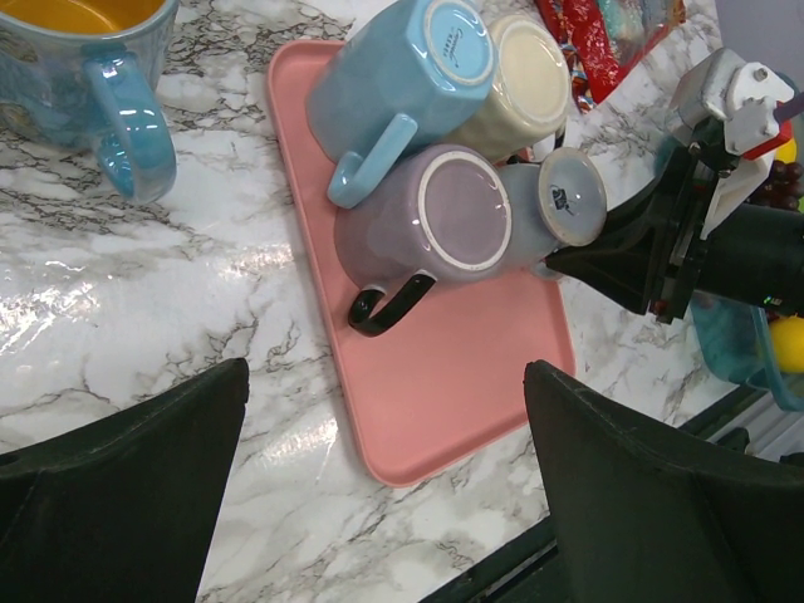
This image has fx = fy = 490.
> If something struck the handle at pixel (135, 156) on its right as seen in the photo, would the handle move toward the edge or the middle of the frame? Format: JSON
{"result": "the edge"}
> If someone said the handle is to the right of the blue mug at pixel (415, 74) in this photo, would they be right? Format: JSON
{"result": "no"}
